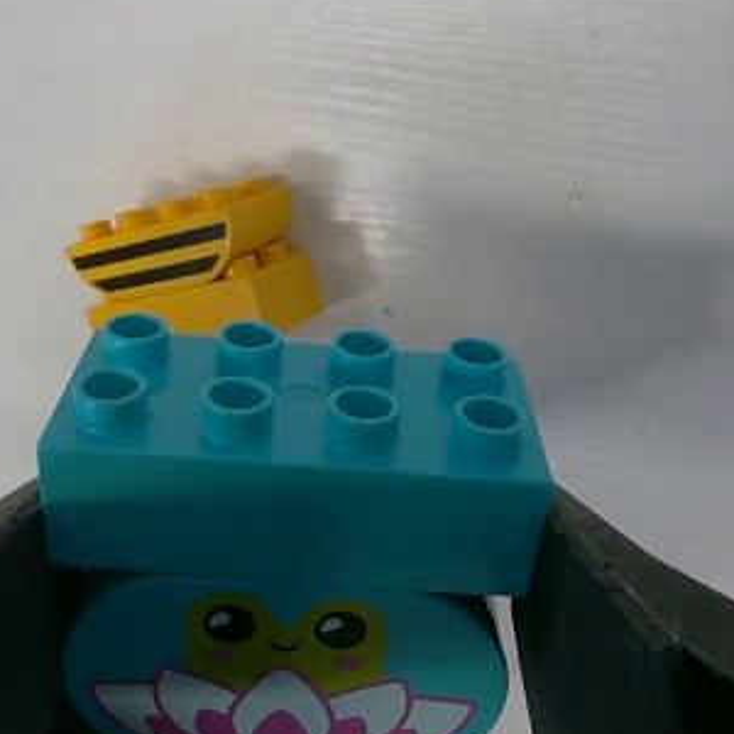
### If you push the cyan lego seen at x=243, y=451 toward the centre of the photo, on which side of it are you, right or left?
left

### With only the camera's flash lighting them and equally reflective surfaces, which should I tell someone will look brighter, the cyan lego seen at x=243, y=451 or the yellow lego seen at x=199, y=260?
the cyan lego

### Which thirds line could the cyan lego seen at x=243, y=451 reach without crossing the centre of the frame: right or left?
left

